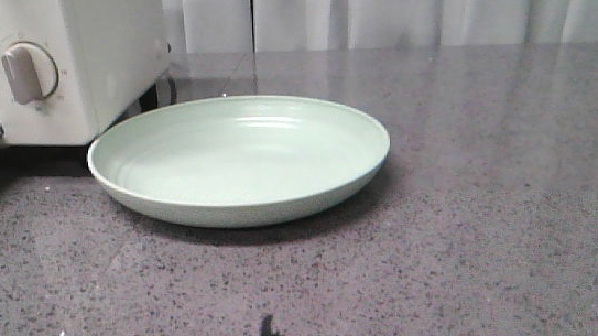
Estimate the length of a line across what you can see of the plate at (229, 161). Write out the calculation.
Actual span ≈ 17.7 cm
Edge pixels: (89, 168), (385, 155)
Apparent span = sqrt((385 - 89)^2 + (168 - 155)^2) = 296 px
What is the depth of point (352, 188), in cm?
30.4
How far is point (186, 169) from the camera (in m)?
0.381
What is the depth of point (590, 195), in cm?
32.2
